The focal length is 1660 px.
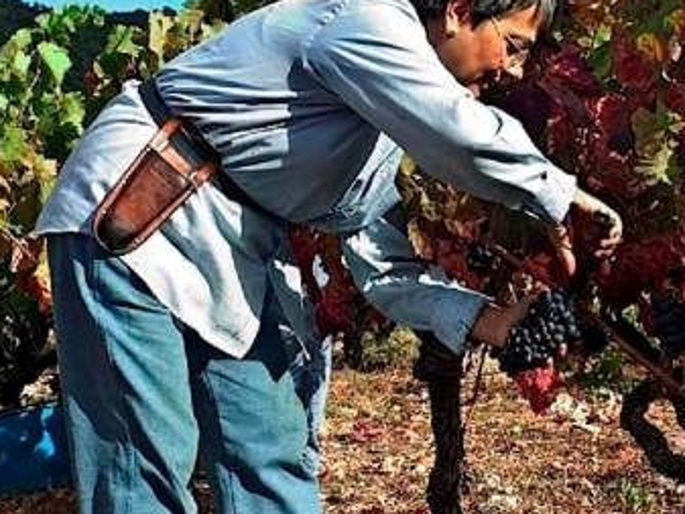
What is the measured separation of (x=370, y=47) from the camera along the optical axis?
107 inches

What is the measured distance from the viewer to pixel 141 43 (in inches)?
217

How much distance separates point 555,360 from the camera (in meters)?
3.14

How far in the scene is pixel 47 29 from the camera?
6.97 m

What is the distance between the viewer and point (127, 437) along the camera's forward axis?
3.12 metres

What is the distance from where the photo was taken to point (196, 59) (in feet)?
10.0

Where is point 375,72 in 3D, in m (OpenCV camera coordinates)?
(0.05, -0.30, 2.71)

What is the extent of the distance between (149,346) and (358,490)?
8.03 feet

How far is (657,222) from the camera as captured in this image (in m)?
2.97

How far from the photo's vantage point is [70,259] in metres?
3.11

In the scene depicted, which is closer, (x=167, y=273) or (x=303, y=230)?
(x=167, y=273)

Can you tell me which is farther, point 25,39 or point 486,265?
point 25,39

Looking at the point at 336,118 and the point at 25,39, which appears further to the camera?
the point at 25,39

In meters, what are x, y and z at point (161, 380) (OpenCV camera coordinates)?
(-0.34, 0.23, 3.10)

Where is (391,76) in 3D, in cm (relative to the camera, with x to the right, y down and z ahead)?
(8, -29, 269)

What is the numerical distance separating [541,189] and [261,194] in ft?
2.11

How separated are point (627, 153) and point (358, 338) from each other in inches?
200

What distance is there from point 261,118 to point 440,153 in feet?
1.48

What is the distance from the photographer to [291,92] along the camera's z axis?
2.94 metres

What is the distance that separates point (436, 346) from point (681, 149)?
4.17 ft

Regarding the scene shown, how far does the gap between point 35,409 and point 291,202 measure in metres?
2.55

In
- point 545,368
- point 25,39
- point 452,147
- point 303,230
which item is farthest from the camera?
point 25,39

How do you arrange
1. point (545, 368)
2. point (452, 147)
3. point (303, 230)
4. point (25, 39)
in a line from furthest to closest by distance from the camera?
1. point (25, 39)
2. point (303, 230)
3. point (545, 368)
4. point (452, 147)
